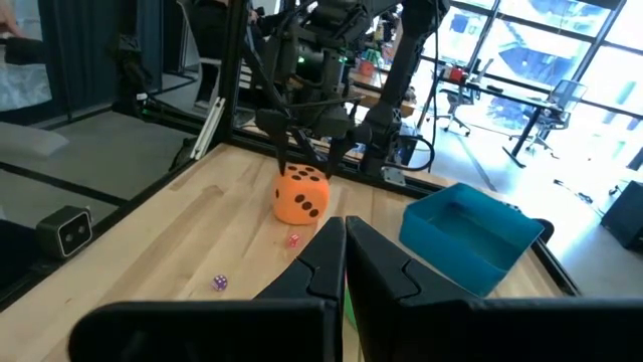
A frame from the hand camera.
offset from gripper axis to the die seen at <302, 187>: 3.7 cm to the left / 14.2 cm down
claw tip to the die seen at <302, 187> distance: 41.6 cm
